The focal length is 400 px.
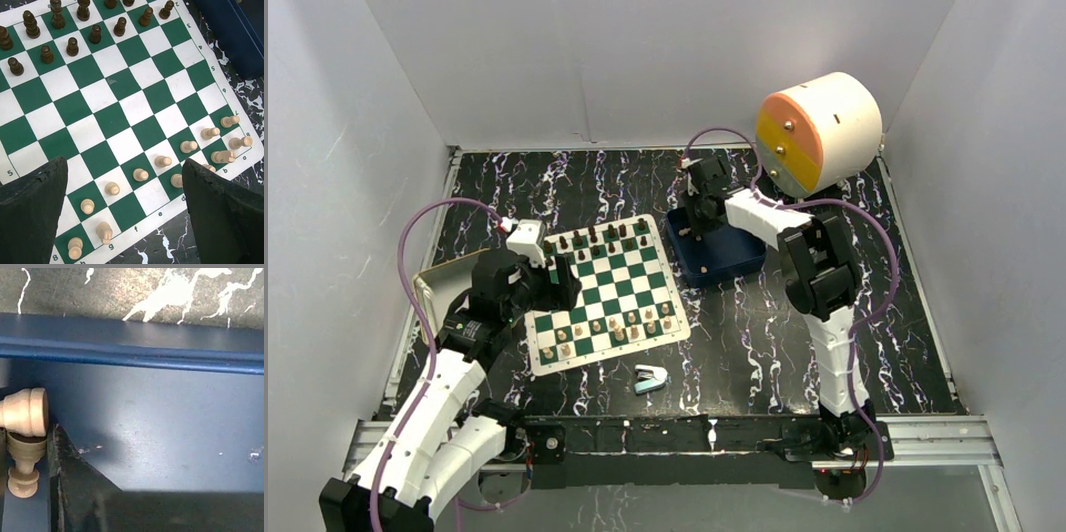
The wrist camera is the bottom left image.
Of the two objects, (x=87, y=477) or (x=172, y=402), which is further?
(x=172, y=402)

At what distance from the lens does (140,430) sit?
155 mm

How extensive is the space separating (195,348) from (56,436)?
0.178ft

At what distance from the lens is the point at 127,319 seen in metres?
0.14

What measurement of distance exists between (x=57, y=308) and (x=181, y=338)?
51 mm

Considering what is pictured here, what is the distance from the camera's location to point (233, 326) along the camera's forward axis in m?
0.15

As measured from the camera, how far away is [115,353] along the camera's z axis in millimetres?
88

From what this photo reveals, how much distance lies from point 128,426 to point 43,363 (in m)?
0.04

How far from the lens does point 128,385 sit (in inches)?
5.87

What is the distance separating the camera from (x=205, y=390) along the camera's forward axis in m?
0.15

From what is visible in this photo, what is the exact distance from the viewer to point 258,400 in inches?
6.23

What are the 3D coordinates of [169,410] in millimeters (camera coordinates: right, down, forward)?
(13, 4, 155)

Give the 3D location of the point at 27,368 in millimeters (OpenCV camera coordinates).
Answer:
(-38, -12, 141)

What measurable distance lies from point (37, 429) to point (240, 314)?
0.08m

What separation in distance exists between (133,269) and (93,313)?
0.02 m

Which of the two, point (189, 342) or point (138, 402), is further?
point (138, 402)

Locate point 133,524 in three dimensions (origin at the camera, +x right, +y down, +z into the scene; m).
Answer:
(0.000, 0.010, 0.034)

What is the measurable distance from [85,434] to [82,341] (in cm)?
6.8

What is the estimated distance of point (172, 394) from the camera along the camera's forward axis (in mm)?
153

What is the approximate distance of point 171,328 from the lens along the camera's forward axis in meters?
0.13

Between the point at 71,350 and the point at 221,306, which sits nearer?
the point at 71,350
